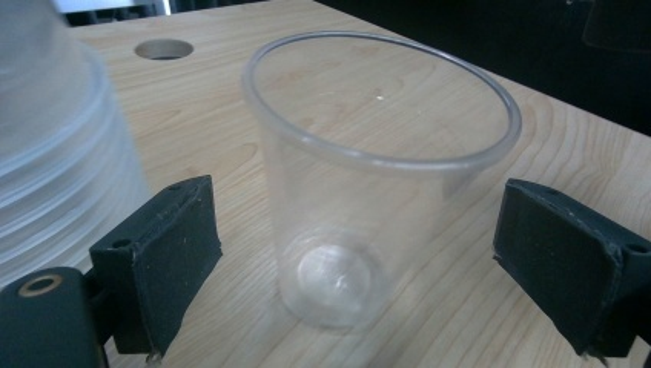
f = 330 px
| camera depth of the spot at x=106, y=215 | 6 inches |
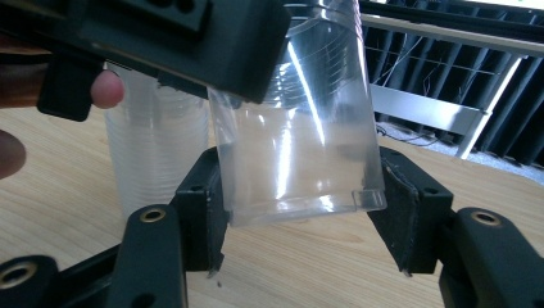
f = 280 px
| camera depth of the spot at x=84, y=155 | 12 inches |
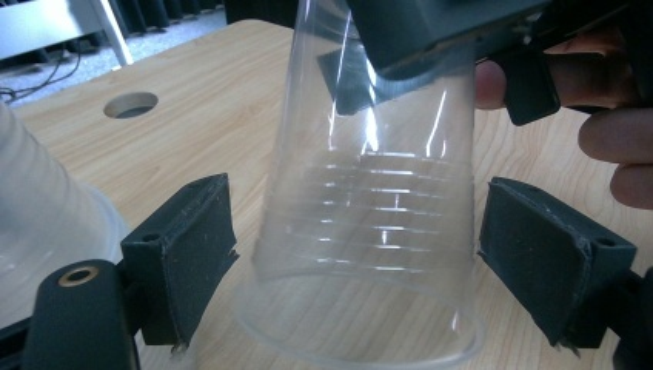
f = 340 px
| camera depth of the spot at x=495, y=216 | 4 inches |
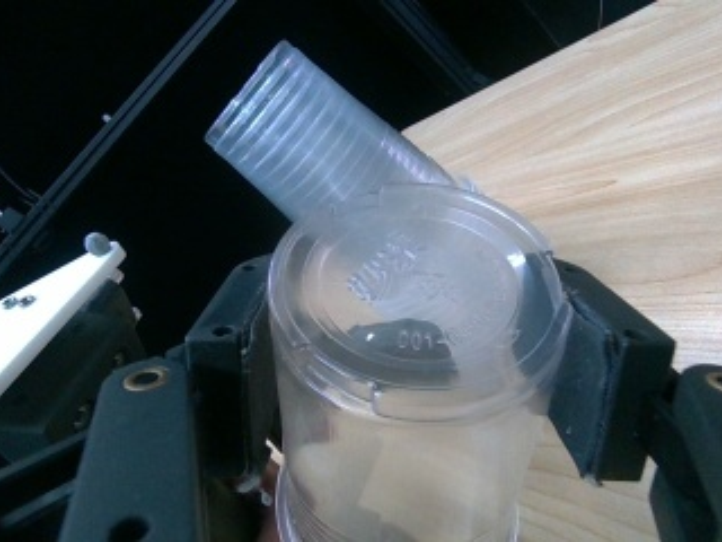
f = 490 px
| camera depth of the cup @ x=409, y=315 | 3 inches |
